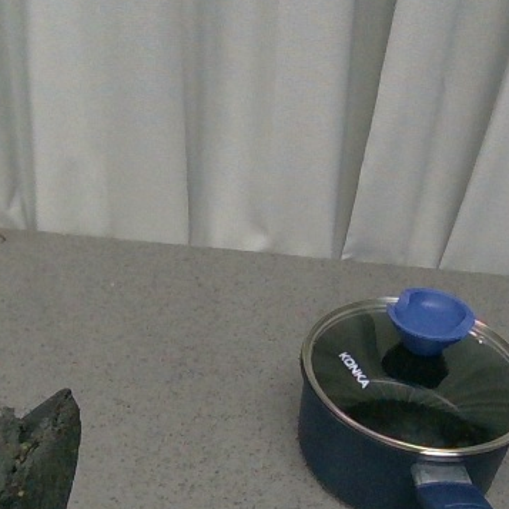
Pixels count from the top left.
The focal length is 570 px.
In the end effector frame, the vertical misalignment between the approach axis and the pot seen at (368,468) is 21.3 centimetres down.
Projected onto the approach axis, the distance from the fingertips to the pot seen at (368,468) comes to 19.3 centimetres.
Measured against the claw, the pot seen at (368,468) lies right.
